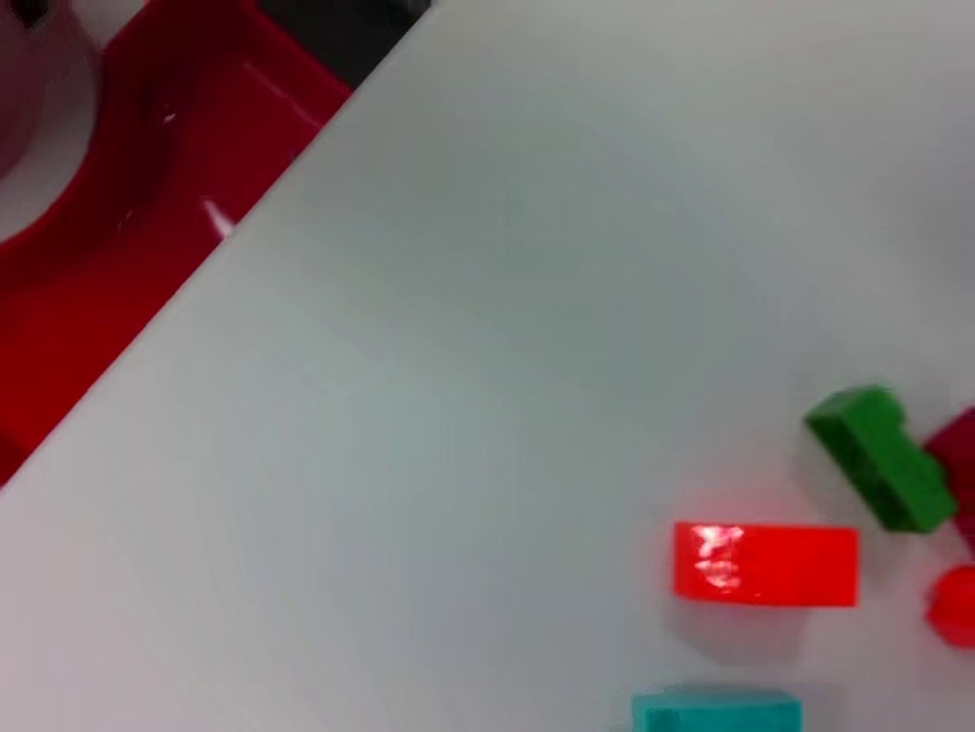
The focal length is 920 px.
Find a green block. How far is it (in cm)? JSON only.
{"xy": [858, 423], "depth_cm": 18.8}
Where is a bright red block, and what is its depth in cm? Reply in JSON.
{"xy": [725, 563], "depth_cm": 18.5}
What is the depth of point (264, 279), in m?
0.190
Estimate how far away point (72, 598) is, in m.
0.180
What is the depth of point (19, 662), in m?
0.177
